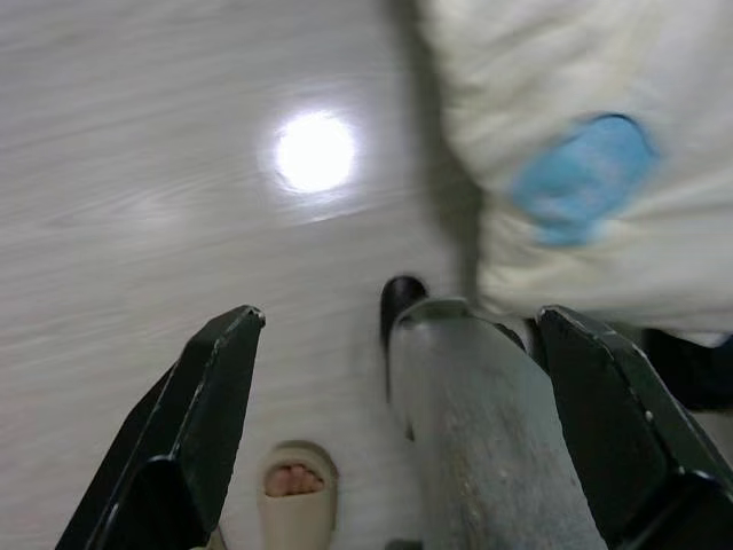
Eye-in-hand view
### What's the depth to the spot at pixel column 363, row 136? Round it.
Around 25 in.

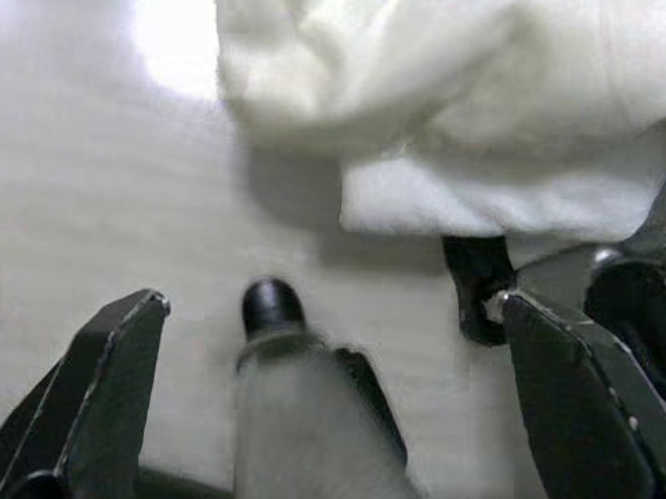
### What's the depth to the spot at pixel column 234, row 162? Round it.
Around 23 in.

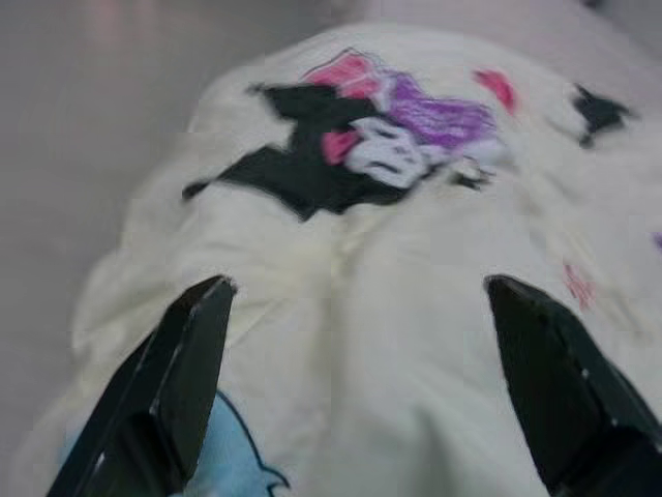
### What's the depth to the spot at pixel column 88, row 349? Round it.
Around 8 in.

